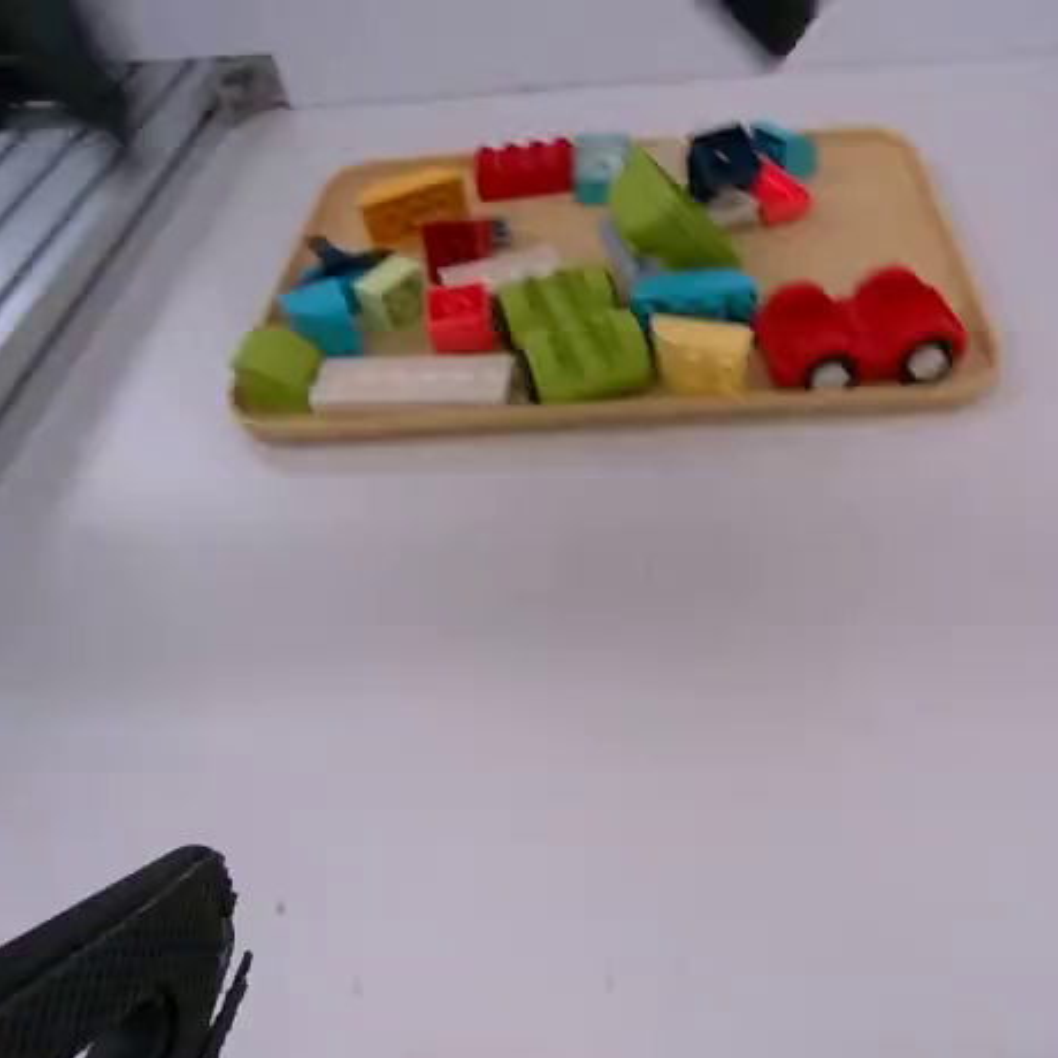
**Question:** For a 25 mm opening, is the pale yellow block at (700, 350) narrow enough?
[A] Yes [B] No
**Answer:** [B]

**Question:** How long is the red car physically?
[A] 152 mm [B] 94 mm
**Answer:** [B]

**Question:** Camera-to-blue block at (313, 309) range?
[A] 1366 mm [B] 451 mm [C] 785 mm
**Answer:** [B]

